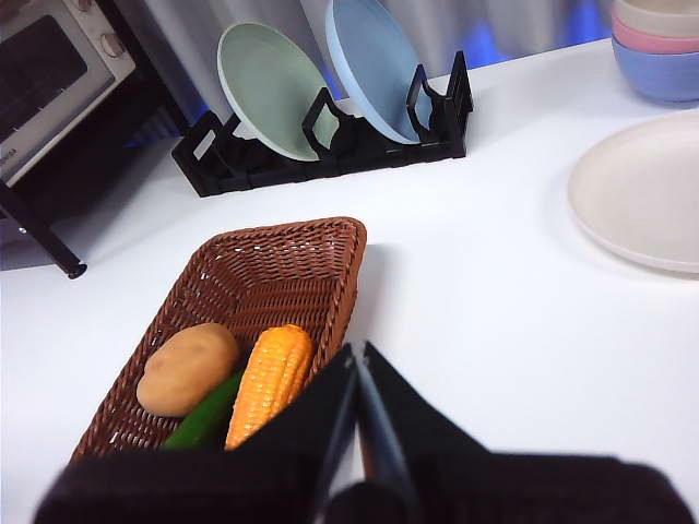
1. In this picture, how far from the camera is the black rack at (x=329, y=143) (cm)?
Somewhere near 69.6 cm.
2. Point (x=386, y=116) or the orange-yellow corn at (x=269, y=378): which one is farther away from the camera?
Point (x=386, y=116) sits farther back.
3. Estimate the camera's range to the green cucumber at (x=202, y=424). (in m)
I'd estimate 0.374 m.
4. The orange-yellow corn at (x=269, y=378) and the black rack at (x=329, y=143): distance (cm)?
I'd say 42.0 cm.
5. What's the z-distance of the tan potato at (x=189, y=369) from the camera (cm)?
39.8 cm, roughly.
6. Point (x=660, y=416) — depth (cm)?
Depth: 32.1 cm.
